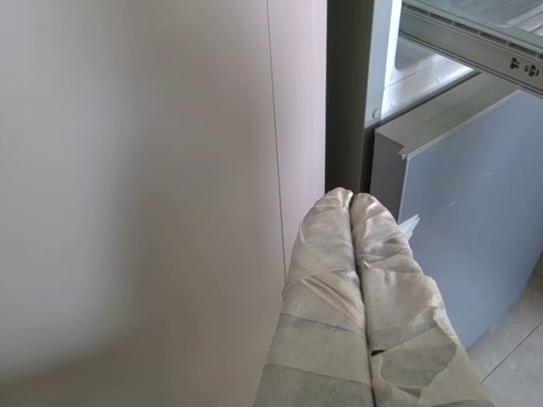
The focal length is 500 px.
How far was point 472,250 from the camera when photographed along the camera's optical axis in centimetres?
81.4

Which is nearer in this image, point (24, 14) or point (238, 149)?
point (24, 14)

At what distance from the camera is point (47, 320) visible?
44.1 cm

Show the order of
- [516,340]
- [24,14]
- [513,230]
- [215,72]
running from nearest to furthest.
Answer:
[24,14]
[215,72]
[513,230]
[516,340]

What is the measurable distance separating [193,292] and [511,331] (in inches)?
41.40

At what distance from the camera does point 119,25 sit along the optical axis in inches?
13.70

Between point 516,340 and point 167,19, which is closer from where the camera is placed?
point 167,19

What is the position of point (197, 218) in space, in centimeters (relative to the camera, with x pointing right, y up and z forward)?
(-7.1, -1.5, 49.2)

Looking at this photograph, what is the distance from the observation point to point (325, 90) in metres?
0.515

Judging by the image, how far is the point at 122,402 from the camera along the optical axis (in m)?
0.570

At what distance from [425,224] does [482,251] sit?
28.3 cm

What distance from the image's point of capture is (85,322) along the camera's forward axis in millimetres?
470

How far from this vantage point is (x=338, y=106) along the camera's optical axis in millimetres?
557

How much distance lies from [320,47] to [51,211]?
0.276m

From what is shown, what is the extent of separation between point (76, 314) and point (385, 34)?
0.395 m

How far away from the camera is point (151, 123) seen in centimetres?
40.3

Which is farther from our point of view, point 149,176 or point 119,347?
point 119,347

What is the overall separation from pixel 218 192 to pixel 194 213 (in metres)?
0.030

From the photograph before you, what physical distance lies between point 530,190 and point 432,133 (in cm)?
41.0

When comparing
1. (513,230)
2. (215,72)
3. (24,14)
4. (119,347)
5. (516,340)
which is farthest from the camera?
(516,340)

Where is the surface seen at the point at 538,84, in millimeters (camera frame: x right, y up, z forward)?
(245, 110, 451)

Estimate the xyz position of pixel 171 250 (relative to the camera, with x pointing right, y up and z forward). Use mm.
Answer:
(-96, -46, 492)

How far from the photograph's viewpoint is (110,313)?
48.5 cm
